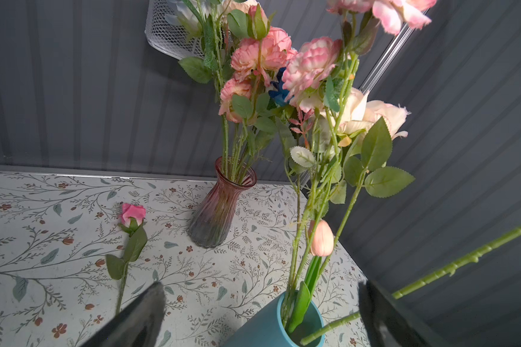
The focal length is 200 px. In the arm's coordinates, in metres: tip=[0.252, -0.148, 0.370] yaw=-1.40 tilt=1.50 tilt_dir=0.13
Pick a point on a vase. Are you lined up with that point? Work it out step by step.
Vase: at (210, 223)
Spot straight below the gripper: below the image
Offset right in the image ≈ -0.007 m
Offset up in the image ≈ 0.293 m
Image right, in the arm's axes = (cos(yaw), sin(yaw)) = (cos(-1.40), sin(-1.40)) = (0.170, -0.985)
Image up, in the arm's axes = (-sin(yaw), cos(yaw)) = (0.985, 0.170)
Move = offset right * image right + offset up * image up = -0.007 * (0.170, -0.985) + 0.293 * (0.985, 0.170) = (0.287, 0.057) m
New position = tip + move = (0.252, -0.148) + (0.287, 0.057) = (0.539, -0.091) m
Length of the move = sqrt(0.287^2 + 0.057^2) = 0.293 m
Lined up (within 0.02 m)? 0.293 >= 0.02, so no
